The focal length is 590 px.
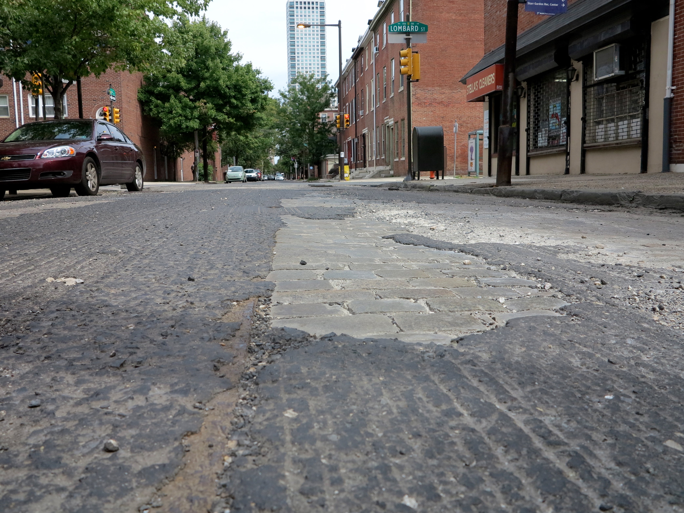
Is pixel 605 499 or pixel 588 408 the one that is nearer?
pixel 605 499

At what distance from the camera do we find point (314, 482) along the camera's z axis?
1.21 metres

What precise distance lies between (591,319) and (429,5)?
3161cm

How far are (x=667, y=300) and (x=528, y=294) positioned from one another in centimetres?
64

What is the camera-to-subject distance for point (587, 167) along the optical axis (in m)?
15.1

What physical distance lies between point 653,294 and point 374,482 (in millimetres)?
2317

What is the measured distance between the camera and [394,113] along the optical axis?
35468 mm

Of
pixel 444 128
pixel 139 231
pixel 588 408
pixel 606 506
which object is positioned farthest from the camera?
pixel 444 128

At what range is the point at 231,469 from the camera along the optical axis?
1.25 meters

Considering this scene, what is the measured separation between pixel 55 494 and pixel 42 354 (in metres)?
0.93

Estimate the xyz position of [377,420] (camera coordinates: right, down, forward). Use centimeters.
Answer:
(9, 41, 149)

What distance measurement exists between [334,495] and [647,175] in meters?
12.1

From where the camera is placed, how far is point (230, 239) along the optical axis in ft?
16.2

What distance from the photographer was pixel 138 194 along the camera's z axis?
13.5m

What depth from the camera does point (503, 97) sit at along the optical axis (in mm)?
12218

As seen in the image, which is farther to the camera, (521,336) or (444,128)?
(444,128)

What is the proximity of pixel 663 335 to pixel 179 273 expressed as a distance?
8.08 ft

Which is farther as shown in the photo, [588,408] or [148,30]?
[148,30]

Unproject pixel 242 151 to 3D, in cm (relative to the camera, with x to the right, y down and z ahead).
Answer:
(-1237, -1303, 7325)

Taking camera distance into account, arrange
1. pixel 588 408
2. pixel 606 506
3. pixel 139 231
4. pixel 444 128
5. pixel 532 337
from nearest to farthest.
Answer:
pixel 606 506 < pixel 588 408 < pixel 532 337 < pixel 139 231 < pixel 444 128

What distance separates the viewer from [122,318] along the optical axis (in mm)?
2436

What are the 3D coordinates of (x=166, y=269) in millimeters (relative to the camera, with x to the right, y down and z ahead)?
(-1058, 78, 3555)

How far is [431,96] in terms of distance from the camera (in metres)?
31.9
